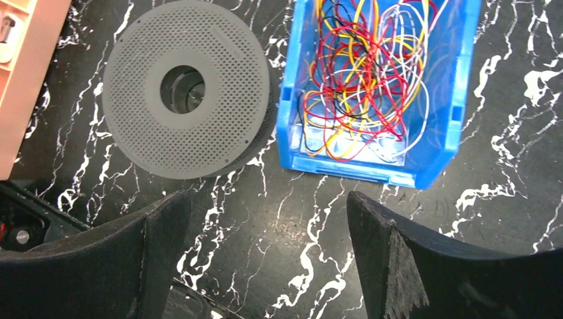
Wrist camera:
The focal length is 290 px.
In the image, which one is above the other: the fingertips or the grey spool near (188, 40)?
In the image, the grey spool near (188, 40) is above the fingertips.
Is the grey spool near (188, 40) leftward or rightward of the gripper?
It's left for the grey spool near (188, 40).
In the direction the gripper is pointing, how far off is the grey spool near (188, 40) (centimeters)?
I'd say 22.5 centimeters.
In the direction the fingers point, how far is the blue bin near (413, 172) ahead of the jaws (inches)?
Something like 3.8 inches.
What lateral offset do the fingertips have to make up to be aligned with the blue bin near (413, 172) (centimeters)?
Roughly 14.3 centimeters right for the blue bin near (413, 172).
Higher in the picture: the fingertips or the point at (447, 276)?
The fingertips are higher in the picture.
